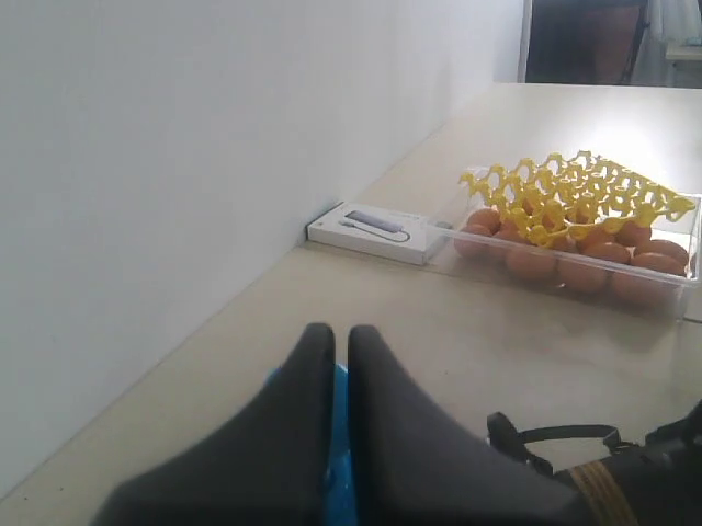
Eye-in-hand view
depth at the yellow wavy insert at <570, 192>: 0.637 meters.
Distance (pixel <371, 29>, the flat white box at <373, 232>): 0.281 meters.
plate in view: No.
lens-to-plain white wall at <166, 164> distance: 0.472 meters.
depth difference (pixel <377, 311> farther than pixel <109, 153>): 0.141 meters.
